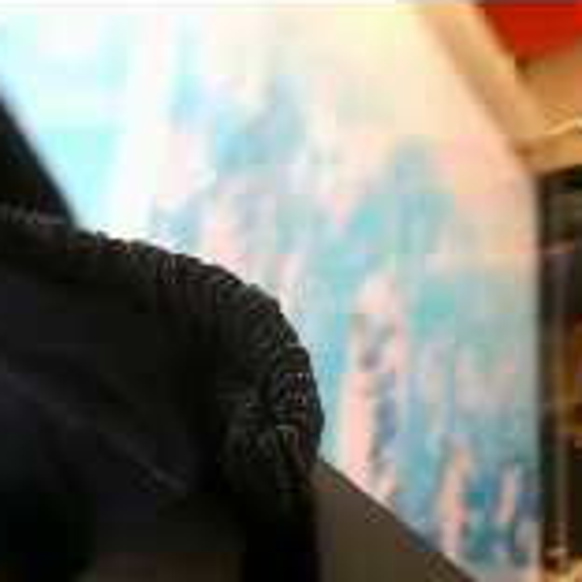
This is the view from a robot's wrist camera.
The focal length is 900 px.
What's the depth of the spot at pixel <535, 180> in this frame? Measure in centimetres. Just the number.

147.7

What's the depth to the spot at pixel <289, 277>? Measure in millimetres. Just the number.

699

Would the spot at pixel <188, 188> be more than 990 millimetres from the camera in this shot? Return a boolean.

false

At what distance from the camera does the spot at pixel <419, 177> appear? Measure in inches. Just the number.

39.5

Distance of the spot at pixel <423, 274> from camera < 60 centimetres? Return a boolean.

false

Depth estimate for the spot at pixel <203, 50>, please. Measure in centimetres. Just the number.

64.7

